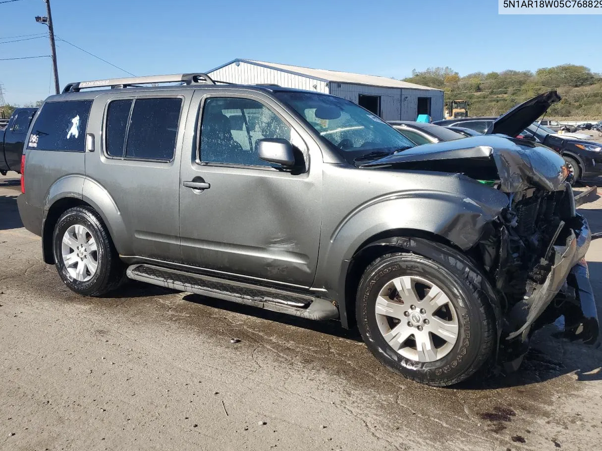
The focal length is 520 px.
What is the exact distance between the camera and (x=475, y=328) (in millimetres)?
3031

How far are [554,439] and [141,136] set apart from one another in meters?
3.77

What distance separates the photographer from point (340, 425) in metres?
2.89

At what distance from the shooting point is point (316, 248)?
12.0ft

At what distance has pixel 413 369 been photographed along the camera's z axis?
329 cm

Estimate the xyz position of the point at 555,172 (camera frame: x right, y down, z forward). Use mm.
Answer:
(1852, -389, 3805)

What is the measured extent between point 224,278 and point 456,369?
1936mm

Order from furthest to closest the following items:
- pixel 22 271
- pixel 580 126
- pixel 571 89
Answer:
pixel 571 89 → pixel 580 126 → pixel 22 271

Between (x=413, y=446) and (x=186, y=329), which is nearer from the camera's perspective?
(x=413, y=446)

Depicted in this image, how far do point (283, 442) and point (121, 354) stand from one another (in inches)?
64.0

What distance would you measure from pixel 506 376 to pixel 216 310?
8.16ft

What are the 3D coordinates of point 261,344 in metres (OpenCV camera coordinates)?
(-0.30, 0.91, 3.97)

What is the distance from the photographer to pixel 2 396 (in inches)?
126

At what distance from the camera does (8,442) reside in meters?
2.75

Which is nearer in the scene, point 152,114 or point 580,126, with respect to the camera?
point 152,114

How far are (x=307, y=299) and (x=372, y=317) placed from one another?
53cm

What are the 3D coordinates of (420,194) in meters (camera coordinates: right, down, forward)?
(0.74, -0.19, 3.22)

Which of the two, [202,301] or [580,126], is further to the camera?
[580,126]

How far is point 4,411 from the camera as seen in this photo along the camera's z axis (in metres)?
3.05

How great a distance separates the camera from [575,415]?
9.69ft

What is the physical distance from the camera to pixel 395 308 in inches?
131

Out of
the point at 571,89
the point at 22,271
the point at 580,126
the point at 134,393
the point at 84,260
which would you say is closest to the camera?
the point at 134,393

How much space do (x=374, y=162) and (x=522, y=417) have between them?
1846 mm
